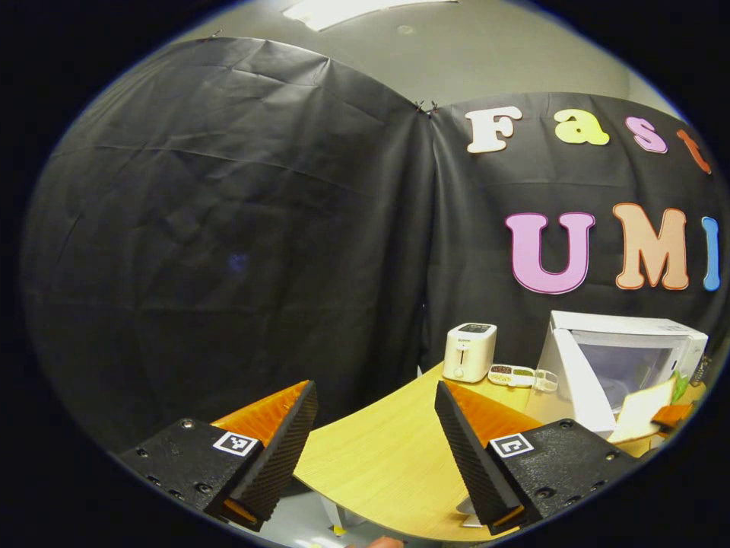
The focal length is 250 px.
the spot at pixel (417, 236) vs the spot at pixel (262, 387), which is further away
spot at pixel (417, 236)
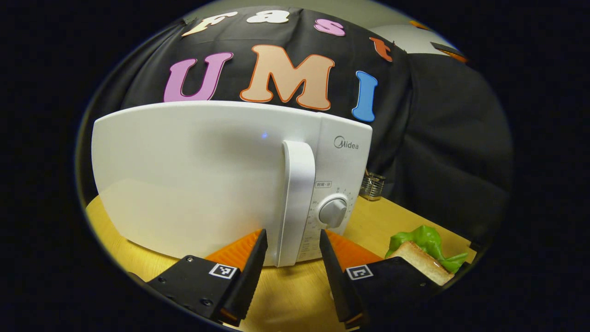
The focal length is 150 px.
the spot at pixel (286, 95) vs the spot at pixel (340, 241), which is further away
spot at pixel (286, 95)
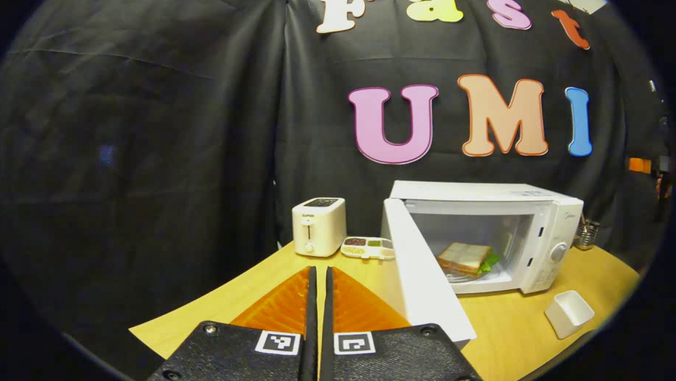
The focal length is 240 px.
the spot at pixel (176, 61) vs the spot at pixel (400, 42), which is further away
spot at pixel (400, 42)
